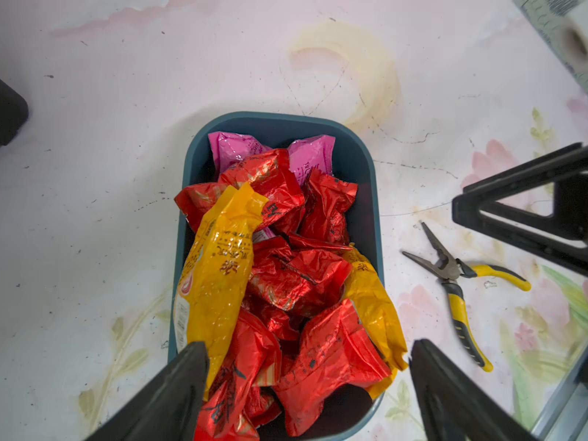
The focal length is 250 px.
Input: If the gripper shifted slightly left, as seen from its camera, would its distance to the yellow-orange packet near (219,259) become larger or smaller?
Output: smaller
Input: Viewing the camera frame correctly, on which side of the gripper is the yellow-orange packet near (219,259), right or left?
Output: left
